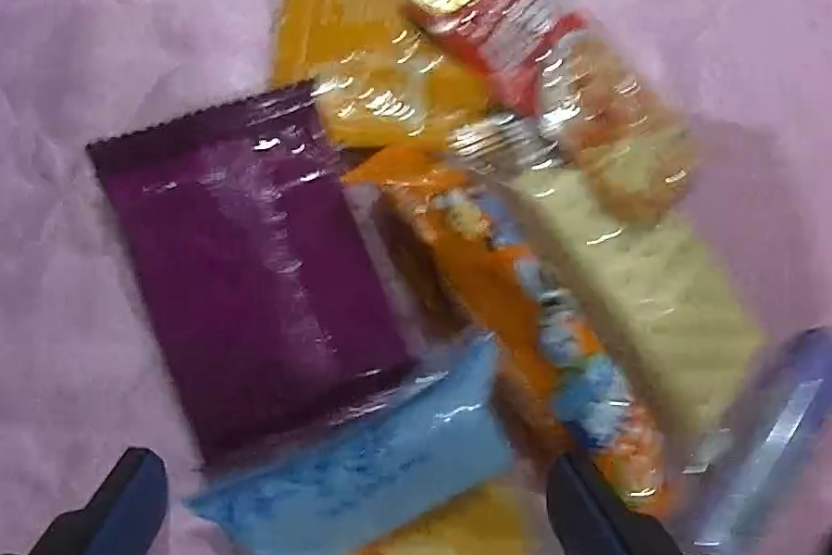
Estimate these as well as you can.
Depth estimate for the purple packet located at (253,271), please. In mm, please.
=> Depth: 112 mm.
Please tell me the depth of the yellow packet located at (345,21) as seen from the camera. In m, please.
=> It's 0.130 m away.
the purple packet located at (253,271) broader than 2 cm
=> yes
